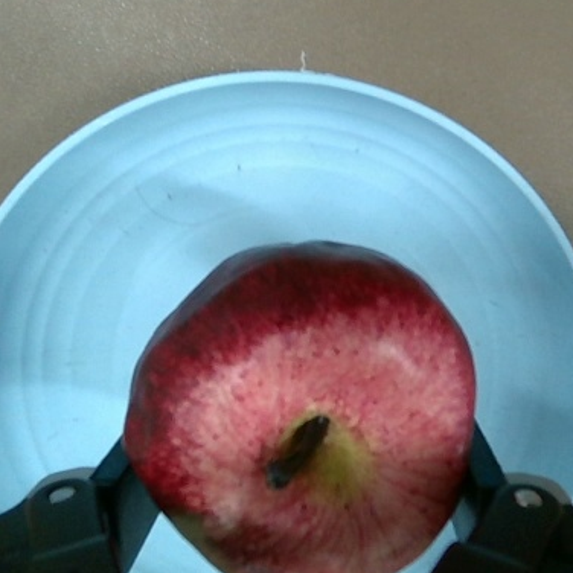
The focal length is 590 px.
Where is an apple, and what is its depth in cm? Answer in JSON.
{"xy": [304, 445], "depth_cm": 10.8}
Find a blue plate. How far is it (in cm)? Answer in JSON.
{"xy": [157, 223], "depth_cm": 18.4}
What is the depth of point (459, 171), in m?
0.180
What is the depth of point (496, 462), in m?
0.126
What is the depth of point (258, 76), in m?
0.166
